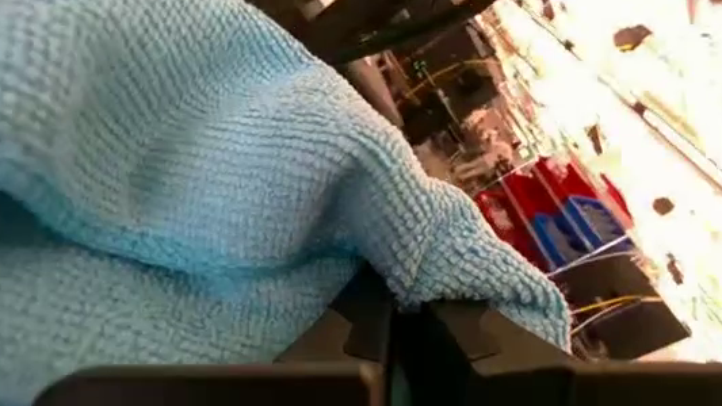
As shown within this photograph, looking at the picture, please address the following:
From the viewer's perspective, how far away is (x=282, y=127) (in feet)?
0.285

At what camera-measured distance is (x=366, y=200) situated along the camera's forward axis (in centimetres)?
8.3

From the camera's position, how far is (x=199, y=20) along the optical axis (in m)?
0.086

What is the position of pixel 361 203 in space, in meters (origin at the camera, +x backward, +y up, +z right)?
(-0.084, 0.000, 0.000)

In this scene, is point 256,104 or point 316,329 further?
point 256,104

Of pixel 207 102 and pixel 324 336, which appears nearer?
pixel 324 336

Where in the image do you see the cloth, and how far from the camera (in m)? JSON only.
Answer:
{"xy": [398, 271], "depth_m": 0.080}

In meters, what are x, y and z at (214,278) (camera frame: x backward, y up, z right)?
(-0.093, -0.016, -0.031)

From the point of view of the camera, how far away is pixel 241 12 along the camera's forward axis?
0.091 meters

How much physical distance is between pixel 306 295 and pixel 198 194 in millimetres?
31

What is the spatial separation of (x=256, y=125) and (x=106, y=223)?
35 mm

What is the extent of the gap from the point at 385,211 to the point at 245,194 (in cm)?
2.8

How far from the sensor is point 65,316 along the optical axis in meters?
0.085

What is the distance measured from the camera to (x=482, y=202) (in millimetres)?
2939

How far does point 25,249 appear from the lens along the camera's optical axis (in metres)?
0.086

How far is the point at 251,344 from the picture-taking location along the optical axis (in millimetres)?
93
